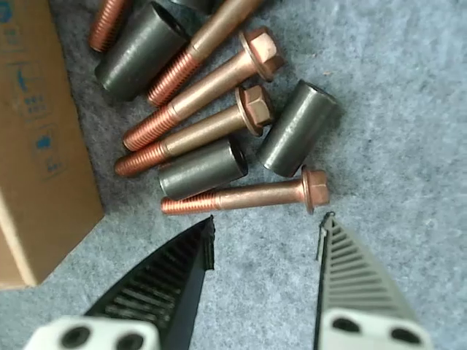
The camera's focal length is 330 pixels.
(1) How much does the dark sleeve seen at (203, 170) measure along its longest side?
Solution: 37 mm
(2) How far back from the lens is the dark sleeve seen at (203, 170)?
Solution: 132 mm
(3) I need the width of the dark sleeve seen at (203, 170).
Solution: 17 mm
